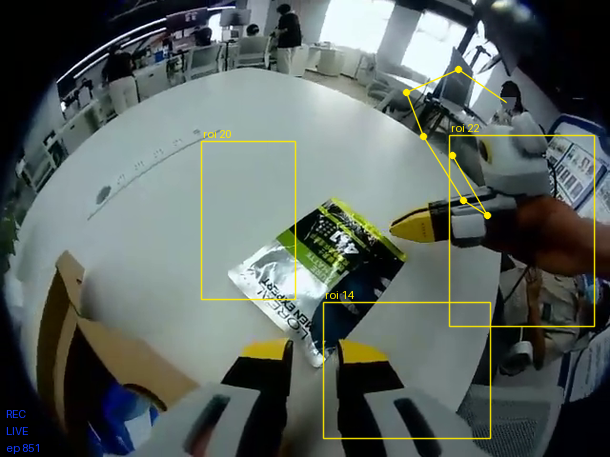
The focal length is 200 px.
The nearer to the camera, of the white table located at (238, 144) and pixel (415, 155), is the white table located at (238, 144).
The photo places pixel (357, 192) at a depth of 0.266 metres.
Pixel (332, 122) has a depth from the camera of 0.368 metres.
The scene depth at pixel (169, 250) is 0.178 metres.
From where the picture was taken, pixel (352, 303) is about 0.188 metres away.
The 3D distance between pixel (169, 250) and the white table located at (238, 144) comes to 0.203 metres.
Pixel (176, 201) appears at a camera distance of 0.208 metres.
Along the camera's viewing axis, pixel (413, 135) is 0.437 metres out.
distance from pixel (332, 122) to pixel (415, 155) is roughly 0.196 metres
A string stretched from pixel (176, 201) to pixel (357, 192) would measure 0.244 metres.
